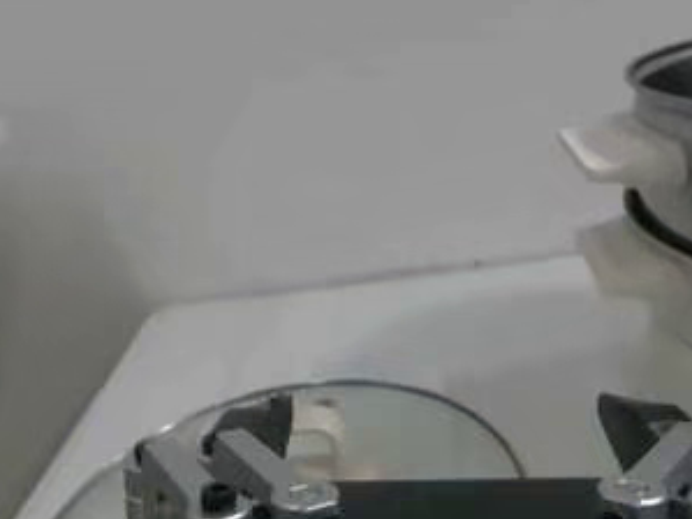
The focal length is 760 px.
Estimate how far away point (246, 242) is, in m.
0.73
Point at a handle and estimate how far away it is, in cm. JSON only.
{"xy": [619, 149], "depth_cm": 36.4}
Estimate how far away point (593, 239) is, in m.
0.42
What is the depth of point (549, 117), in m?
0.70
